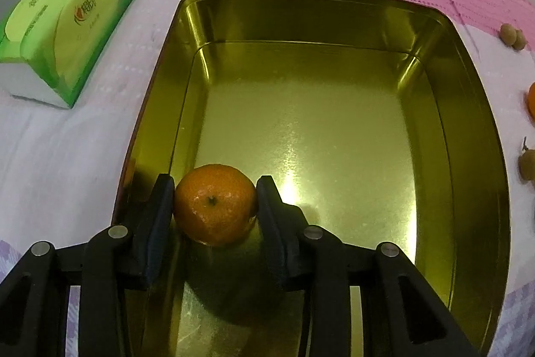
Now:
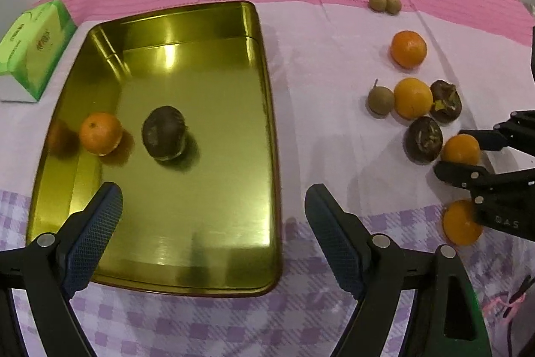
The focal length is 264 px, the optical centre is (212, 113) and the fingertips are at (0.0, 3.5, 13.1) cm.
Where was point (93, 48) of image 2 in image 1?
[184, 30]
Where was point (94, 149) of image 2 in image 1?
[208, 244]
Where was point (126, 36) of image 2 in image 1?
[235, 18]
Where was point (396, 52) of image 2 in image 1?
[534, 104]
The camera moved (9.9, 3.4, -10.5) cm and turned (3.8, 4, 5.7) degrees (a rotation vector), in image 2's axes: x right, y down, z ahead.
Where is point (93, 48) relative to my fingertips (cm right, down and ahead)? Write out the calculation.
Same point in image 1: (184, 30)
Lens distortion: too large to triangulate
Depth ≈ 26.3 cm
Right of the camera ≈ -13.1 cm
Down from the camera ≈ -7.1 cm
Offset = (right, down, depth) - fingertips = (-13.1, -7.1, 26.3) - (0.0, 3.5, 13.1) = (-13.1, -10.6, 13.2) cm
Between the fingers? no
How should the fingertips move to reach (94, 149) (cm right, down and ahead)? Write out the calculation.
Same point in image 1: (208, 244)
Lens distortion: significant, but it mostly cancels in the depth
Corrected for the turn = (208, 244) rotated by (-3.8, -4, -5.7) degrees = (204, 268)
Shift in y = 268 - 149 = 119 px
Pixels from centre = 268 - 113 = 155 px
Depth = (focal length · move down - pixels from centre · move ahead) / shift = (264 · 3.4 - 155 · (-10.5)) / 119 = (897.6 - (-1627.5)) / 119 = 2525.1 / 119 = 21.2 cm
Right of the camera ≈ -10.4 cm
Down from the camera ≈ 3.2 cm
Offset = (right, down, depth) - fingertips = (-10.4, 3.2, 21.2) - (0.0, 3.5, 13.1) = (-10.4, -0.3, 8.1) cm
Between the fingers? no
